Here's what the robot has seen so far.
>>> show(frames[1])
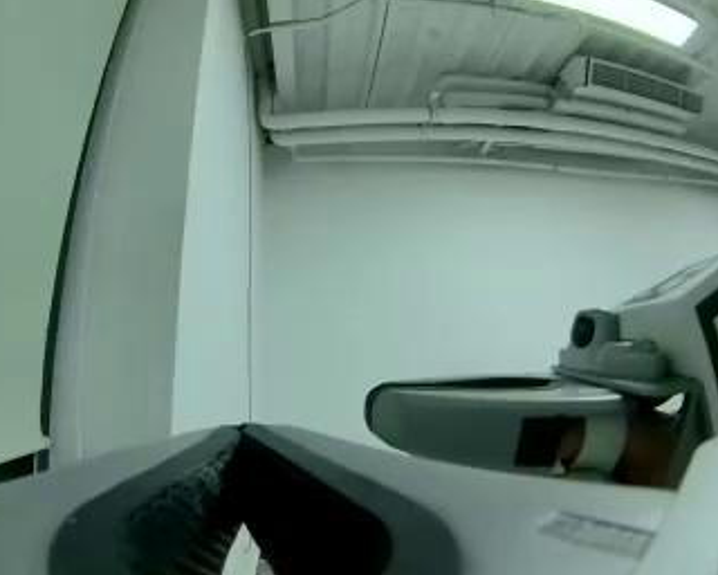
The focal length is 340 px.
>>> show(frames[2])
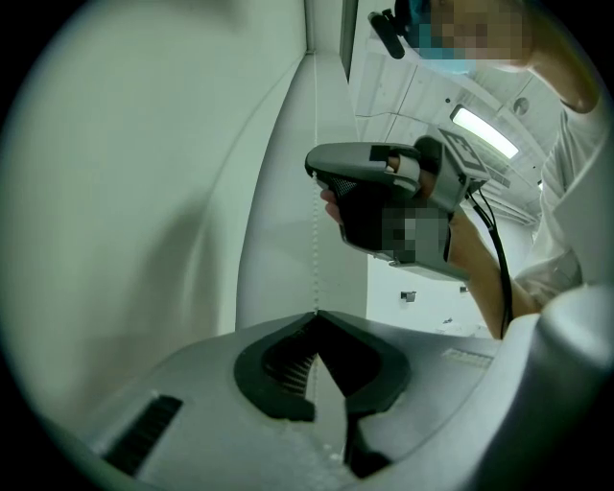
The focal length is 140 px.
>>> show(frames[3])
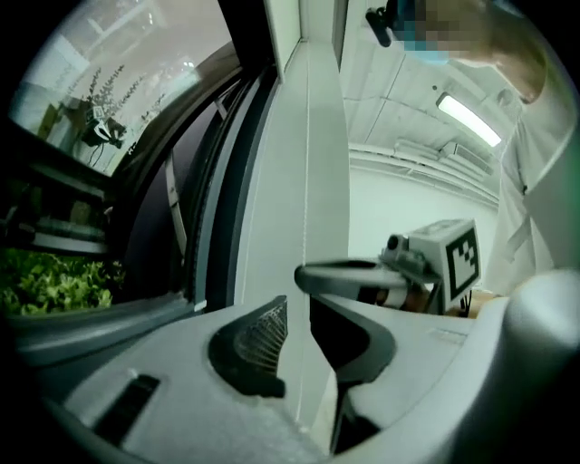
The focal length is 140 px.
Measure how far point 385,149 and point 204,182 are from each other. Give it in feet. 6.4 feet
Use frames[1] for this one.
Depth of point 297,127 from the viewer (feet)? 5.6 feet
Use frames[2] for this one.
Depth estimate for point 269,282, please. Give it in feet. 0.7 feet
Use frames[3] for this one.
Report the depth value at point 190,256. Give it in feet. 0.7 feet
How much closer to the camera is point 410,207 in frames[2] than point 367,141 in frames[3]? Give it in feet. 5.0 feet
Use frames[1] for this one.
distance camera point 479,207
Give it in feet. 7.5 feet
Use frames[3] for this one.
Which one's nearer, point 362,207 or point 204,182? point 204,182
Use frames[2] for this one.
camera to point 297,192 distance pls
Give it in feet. 0.8 feet
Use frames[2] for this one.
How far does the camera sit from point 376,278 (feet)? 5.4 feet
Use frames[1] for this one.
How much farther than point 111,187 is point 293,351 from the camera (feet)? 4.7 feet
